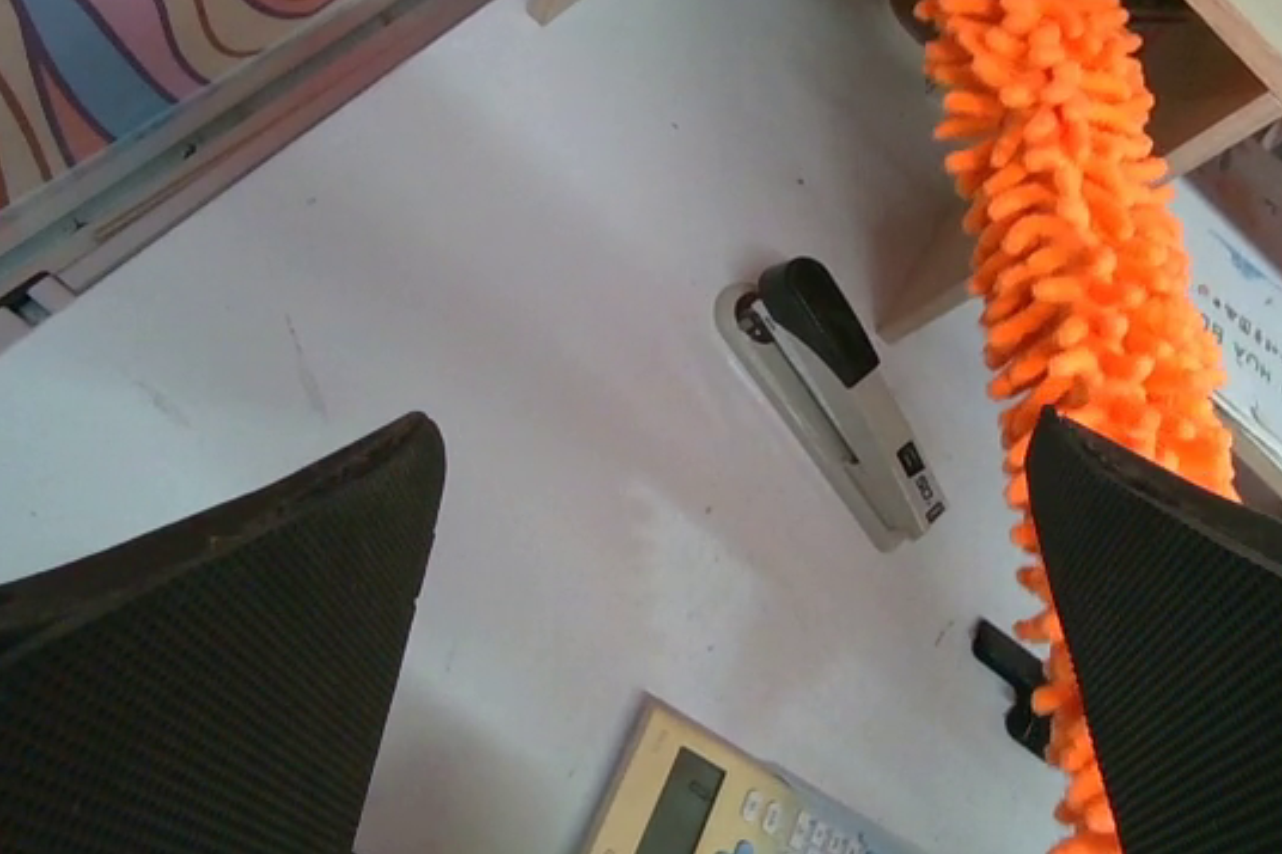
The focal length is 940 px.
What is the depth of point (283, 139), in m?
0.404
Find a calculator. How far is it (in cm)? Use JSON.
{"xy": [721, 838], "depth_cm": 36.1}
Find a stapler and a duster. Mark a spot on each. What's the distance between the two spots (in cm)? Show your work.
Stapler: at (835, 400), depth ≈ 44.2 cm
Duster: at (1067, 204), depth ≈ 28.6 cm
Gap in the image plane ≈ 9.1 cm
Depth gap = 44.2 − 28.6 = 15.6 cm
Total distance = √(gap in the image plane² + depth gap²) = √(9.1² + 15.6²) = 18.1 cm
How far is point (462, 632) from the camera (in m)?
0.358
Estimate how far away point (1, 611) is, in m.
0.073
